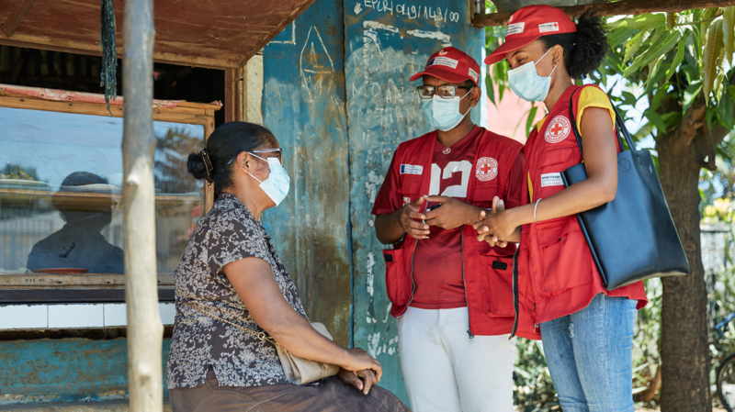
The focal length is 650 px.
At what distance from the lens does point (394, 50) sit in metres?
4.16

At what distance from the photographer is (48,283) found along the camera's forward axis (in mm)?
3408

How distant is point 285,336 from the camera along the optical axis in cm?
221

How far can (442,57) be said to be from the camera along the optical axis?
3.26 m

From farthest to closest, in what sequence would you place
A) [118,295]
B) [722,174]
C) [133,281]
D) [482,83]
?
[722,174], [482,83], [118,295], [133,281]

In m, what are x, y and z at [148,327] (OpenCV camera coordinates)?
(-0.57, 0.32, 1.70)

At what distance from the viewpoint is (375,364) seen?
2410 millimetres

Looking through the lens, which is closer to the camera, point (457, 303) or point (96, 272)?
point (457, 303)

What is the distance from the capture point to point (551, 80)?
2.59 m

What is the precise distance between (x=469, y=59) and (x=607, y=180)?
1296mm

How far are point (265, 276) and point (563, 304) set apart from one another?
1053mm

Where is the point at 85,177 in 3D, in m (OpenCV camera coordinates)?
(-1.61, -0.16, 3.75)

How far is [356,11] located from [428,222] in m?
1.73

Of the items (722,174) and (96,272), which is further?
(722,174)

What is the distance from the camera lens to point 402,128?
164 inches

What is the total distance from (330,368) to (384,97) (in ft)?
7.15

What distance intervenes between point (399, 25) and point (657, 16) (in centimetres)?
161

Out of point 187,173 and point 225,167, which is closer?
point 225,167

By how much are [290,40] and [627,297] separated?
8.24 ft

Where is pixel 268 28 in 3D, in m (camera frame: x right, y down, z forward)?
(-0.47, -0.85, 3.15)

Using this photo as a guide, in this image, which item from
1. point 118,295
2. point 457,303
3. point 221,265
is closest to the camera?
point 221,265

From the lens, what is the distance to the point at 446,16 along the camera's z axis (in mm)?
4336

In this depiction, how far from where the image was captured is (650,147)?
6.16 meters
